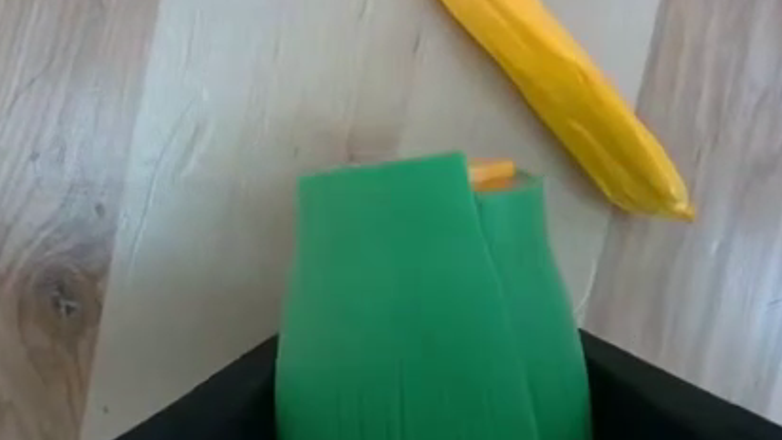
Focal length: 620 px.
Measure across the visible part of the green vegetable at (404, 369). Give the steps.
Real span: about 4.1 cm
Endpoints: (276, 369), (585, 369)
Apparent span = 585 - 276 = 309 px
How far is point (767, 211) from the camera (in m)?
0.124
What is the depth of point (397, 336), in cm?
7.5
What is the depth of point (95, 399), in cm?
10.4
